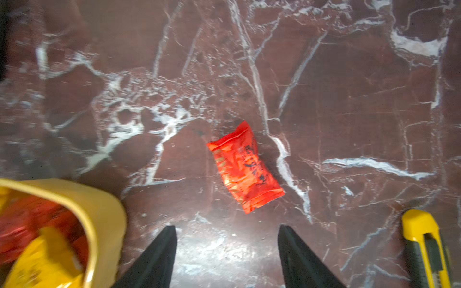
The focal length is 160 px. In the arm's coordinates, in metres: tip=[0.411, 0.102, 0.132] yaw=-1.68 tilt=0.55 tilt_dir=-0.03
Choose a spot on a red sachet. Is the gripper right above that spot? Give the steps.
Red sachet: pixel (250, 182)
Spot straight below the gripper: (231, 195)
Error right in the image ≈ 0.021 m
Error up in the image ≈ 0.015 m
Image right, in the arm's axes = (cos(yaw), sin(yaw)) = (cos(-1.68), sin(-1.68)) = (-0.109, -0.994)
Image up, in the arm's axes = (-sin(yaw), cos(yaw)) = (0.994, -0.109)
Move = error right × image right + error up × image up = 0.021 × (-0.109, -0.994) + 0.015 × (0.994, -0.109) = (0.013, -0.023) m
New position = tip + move = (0.411, 0.102) + (0.013, -0.023) = (0.424, 0.079) m
Distance to move = √(0.013² + (-0.023)²) = 0.026 m
Lined up (within 0.02 m)? 0.026 ≥ 0.02, so no
